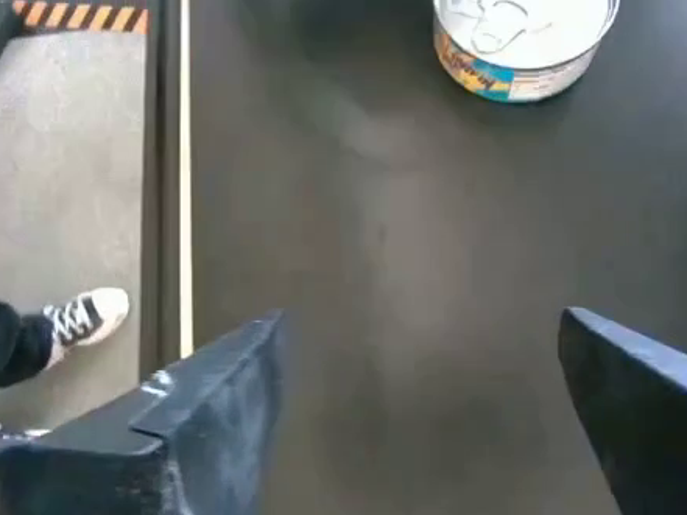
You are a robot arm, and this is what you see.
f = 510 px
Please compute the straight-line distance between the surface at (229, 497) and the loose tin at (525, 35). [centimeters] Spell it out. Twenty-four centimetres
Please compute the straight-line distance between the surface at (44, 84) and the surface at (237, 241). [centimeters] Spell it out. One hundred twenty centimetres
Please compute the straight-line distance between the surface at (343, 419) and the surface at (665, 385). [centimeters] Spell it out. Eighteen centimetres
